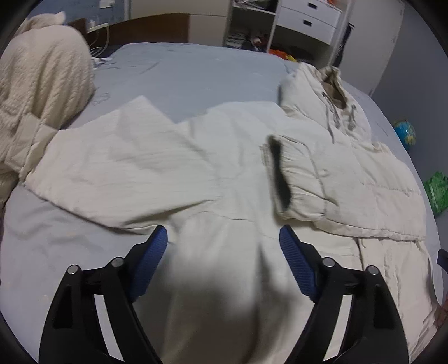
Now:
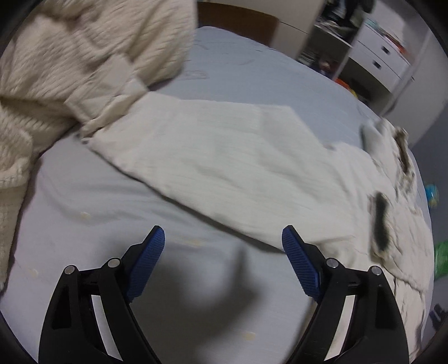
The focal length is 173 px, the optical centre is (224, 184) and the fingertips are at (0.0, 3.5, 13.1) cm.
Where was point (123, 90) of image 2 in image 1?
[35, 139]
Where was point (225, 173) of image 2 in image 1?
[85, 175]
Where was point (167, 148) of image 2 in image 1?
[59, 171]
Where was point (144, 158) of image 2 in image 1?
[48, 183]
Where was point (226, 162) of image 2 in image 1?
[87, 167]
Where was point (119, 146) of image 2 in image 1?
[37, 181]
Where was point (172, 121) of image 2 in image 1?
[66, 149]
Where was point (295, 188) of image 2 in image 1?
[134, 168]
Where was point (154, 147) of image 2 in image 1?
[53, 173]
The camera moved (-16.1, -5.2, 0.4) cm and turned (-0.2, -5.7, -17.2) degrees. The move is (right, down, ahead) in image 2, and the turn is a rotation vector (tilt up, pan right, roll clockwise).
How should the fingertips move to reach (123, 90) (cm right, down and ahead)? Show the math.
In image 1: (35, 139)
Lens distortion: too large to triangulate
Estimated depth ≈ 20.5 cm
Right of the camera ≈ -15.6 cm
Down from the camera ≈ -14.5 cm
Offset = (right, down, depth) − fingertips = (-15.6, -14.5, 20.5) − (0.0, 3.5, 13.1) = (-15.6, -18.0, 7.4) cm
If I closed now, would that point be between the fingertips? no
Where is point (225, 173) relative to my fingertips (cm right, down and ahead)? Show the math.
In image 1: (85, 175)
Lens distortion: too large to triangulate
Estimated depth ≈ 19.3 cm
Right of the camera = (x − centre x) × depth / focal length = (225 − 224) × 19.3 / 173 = 0.1 cm
Down from the camera = (y − centre y) × depth / focal length = (173 − 184) × 19.3 / 173 = -1.2 cm
Offset = (right, down, depth) − fingertips = (0.1, -1.2, 19.3) − (0.0, 3.5, 13.1) = (0.1, -4.7, 6.2) cm
If I closed now, would that point be between the fingertips? no
